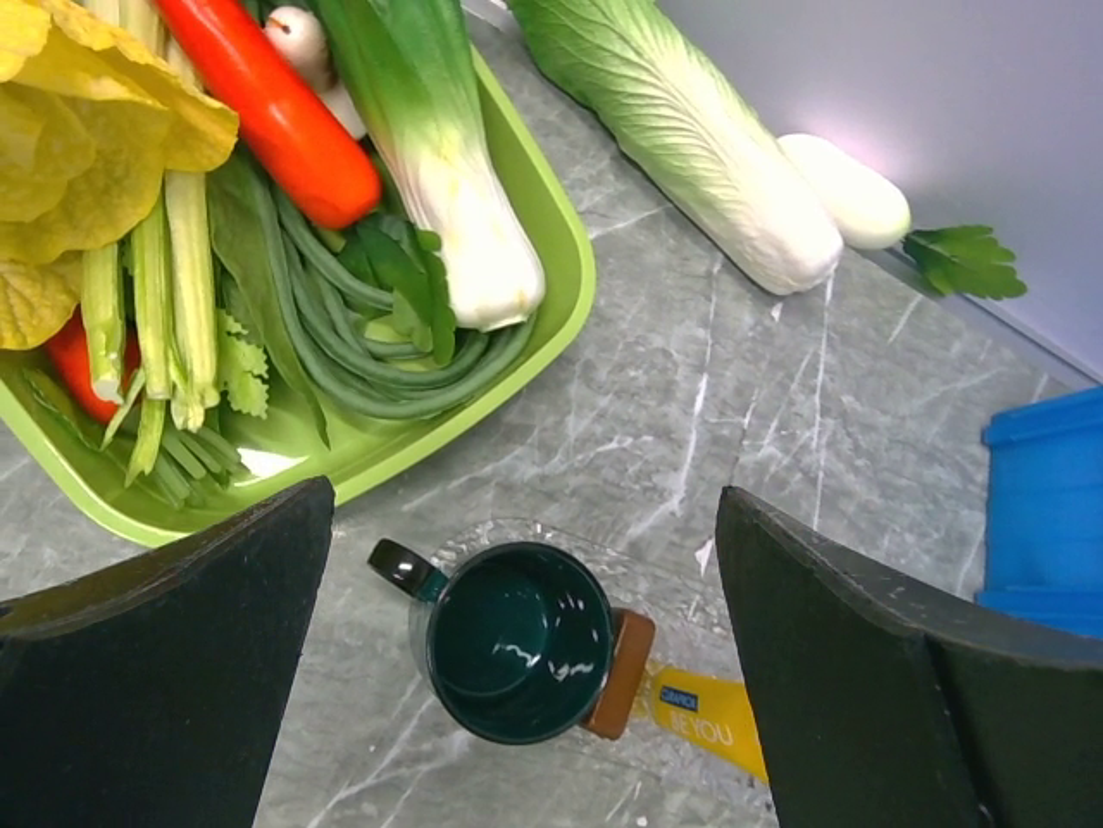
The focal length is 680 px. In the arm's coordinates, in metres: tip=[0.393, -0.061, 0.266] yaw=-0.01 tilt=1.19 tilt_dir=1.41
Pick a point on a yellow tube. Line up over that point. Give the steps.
Yellow tube: pixel (702, 708)
Going straight down, the gripper lands at: (396, 554)
Offset right in the picture: about 0.134 m
Offset up in the picture: about -0.065 m
Picture right, in the arm's axes = (cos(yaw), sin(yaw)) = (cos(-0.01), sin(-0.01)) = (1.000, -0.010)
Picture up, in the arm's axes = (-sin(yaw), cos(yaw)) = (0.010, 1.000)
Move = offset right * picture right + offset up * picture up = 0.134 * (1.000, -0.010) + (-0.065) * (0.010, 1.000) = (0.133, -0.066) m
New position = tip + move = (0.393, -0.061) + (0.133, -0.066) = (0.526, -0.127) m
Length of the move = sqrt(0.133^2 + (-0.066)^2) = 0.148 m
Lined up before moving (within 0.02 m)? 0.148 >= 0.02, so no
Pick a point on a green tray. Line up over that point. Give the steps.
Green tray: pixel (62, 452)
Going straight down, the gripper lands at: (396, 554)
Offset right in the picture: about -0.137 m
Offset up in the picture: about 0.035 m
Picture right, in the arm's axes = (cos(yaw), sin(yaw)) = (cos(-0.01), sin(-0.01)) = (1.000, -0.010)
Picture up, in the arm's axes = (-sin(yaw), cos(yaw)) = (0.010, 1.000)
Move = offset right * picture right + offset up * picture up = -0.137 * (1.000, -0.010) + 0.035 * (0.010, 1.000) = (-0.137, 0.036) m
New position = tip + move = (0.393, -0.061) + (-0.137, 0.036) = (0.256, -0.025) m
Length of the move = sqrt((-0.137)^2 + 0.036^2) = 0.142 m
Lined up before moving (within 0.02 m)? 0.142 >= 0.02, so no
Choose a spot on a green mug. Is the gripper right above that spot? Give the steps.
Green mug: pixel (510, 630)
Going straight down, the gripper lands at: (396, 554)
Offset right in the picture: about 0.075 m
Offset up in the picture: about -0.034 m
Picture right, in the arm's axes = (cos(yaw), sin(yaw)) = (cos(-0.01), sin(-0.01)) = (1.000, -0.010)
Picture up, in the arm's axes = (-sin(yaw), cos(yaw)) = (0.010, 1.000)
Move = offset right * picture right + offset up * picture up = 0.075 * (1.000, -0.010) + (-0.034) * (0.010, 1.000) = (0.075, -0.035) m
New position = tip + move = (0.393, -0.061) + (0.075, -0.035) = (0.468, -0.096) m
Length of the move = sqrt(0.075^2 + (-0.035)^2) = 0.083 m
Lined up (within 0.02 m)? 0.083 >= 0.02, so no
